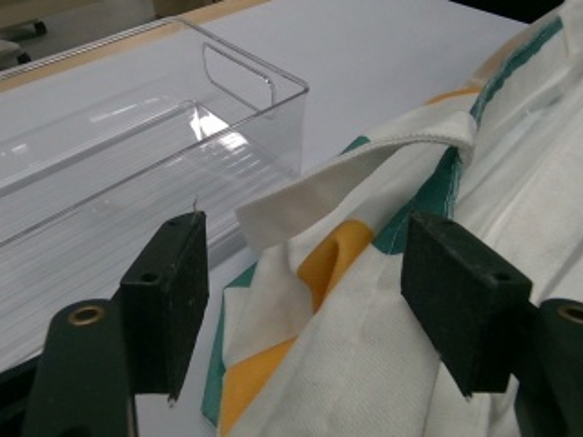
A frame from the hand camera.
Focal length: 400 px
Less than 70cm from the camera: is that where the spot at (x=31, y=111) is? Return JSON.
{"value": true}
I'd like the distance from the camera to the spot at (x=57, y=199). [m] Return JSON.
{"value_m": 0.28}
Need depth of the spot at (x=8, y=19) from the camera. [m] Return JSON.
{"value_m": 1.10}
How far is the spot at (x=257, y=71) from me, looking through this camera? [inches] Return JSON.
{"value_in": 10}
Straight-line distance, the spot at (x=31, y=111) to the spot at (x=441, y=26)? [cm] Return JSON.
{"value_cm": 46}
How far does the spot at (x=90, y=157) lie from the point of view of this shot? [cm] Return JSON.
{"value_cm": 31}
